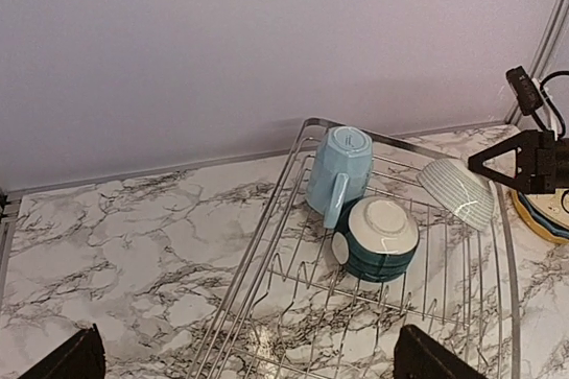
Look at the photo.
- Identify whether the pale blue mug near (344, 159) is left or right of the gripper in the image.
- Confirmed: right.
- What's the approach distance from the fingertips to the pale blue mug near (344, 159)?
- Roughly 31.9 cm.
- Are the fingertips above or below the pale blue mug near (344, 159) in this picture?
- In the picture, the fingertips are below the pale blue mug near (344, 159).
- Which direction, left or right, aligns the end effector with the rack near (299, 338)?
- I'm going with right.
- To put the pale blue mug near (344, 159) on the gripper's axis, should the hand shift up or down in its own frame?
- You'd move down.
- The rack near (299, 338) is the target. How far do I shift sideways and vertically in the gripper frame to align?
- Go 6.2 cm right and 25.3 cm down.
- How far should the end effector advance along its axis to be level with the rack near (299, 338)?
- 20.0 cm.
